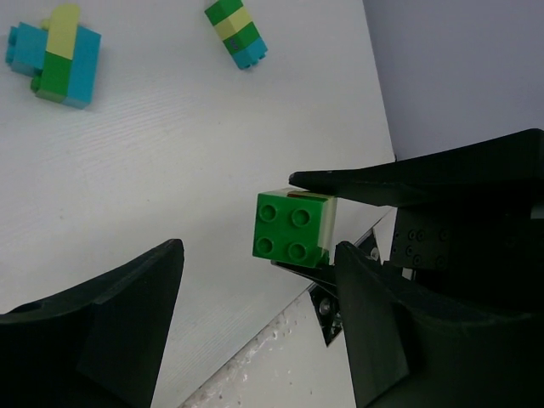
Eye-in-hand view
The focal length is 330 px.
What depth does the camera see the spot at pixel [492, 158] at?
0.141 meters
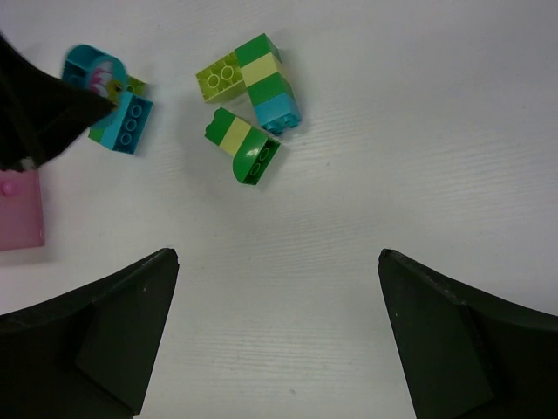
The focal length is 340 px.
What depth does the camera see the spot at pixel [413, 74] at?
0.282 meters
